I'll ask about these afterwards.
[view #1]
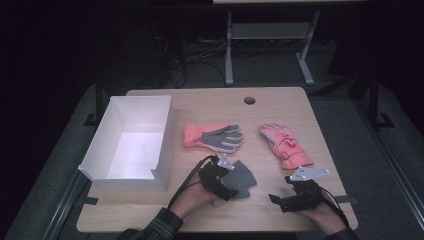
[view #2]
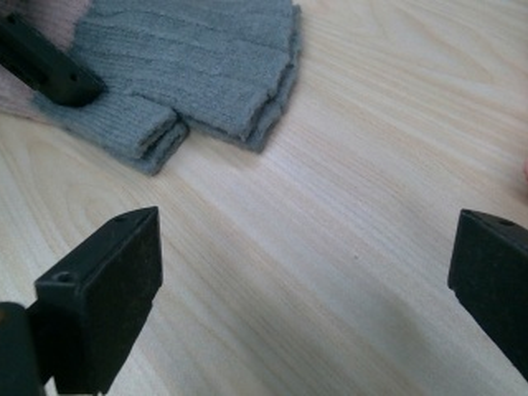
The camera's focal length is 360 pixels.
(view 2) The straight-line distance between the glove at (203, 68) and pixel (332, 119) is 66mm.
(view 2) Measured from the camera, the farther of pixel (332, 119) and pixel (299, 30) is pixel (299, 30).
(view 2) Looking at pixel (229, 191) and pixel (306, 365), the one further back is pixel (229, 191).
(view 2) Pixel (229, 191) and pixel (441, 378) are 100mm apart.
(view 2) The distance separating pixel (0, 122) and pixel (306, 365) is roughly 191mm.
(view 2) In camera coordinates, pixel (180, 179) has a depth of 157mm.
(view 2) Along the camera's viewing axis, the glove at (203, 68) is 171mm out.
